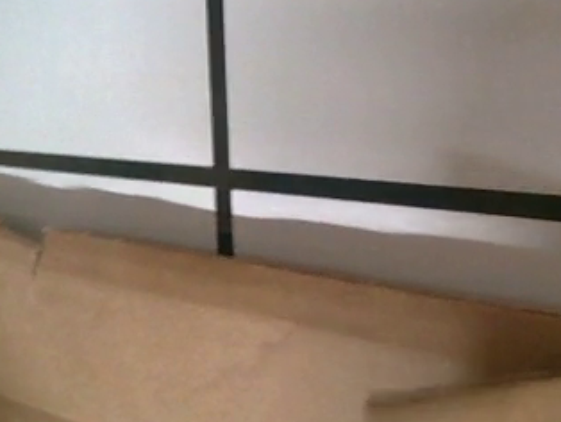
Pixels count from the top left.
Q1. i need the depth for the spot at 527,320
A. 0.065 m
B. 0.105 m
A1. B. 0.105 m

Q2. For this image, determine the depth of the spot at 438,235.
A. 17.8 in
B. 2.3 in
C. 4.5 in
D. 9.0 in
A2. C. 4.5 in

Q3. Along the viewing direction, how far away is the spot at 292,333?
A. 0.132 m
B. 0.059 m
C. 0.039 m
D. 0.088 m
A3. A. 0.132 m

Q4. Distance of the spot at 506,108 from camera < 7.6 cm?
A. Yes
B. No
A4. B. No

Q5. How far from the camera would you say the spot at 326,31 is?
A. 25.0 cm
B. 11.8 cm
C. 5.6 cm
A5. B. 11.8 cm

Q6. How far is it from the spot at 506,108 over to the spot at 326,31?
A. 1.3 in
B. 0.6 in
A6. A. 1.3 in

